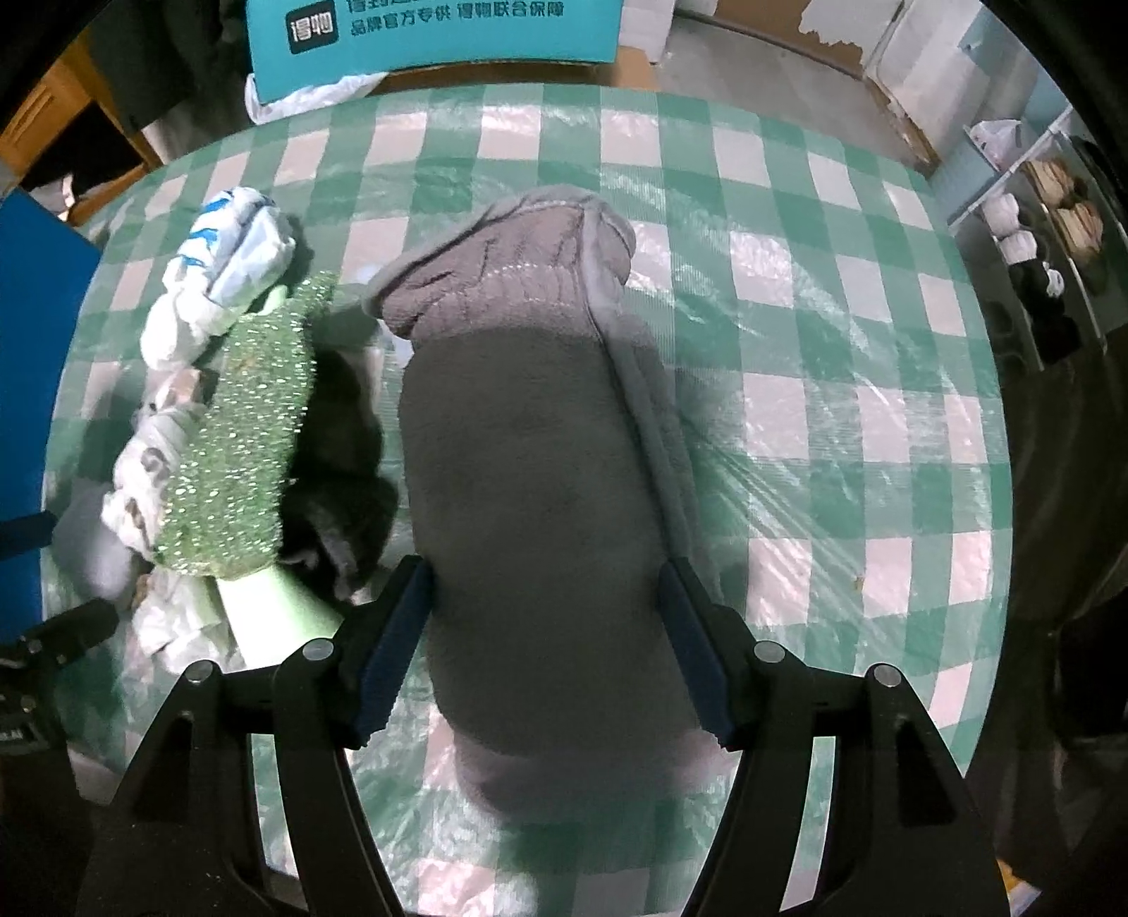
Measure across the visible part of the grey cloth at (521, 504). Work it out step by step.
True size ≈ 8.7 cm
Opposite edges: (413, 526), (690, 472)
Size in pixels = √((690 − 413)² + (526 − 472)²) = 282 px
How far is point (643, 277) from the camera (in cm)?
17.2
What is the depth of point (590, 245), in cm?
13.9
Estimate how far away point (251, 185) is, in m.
0.173
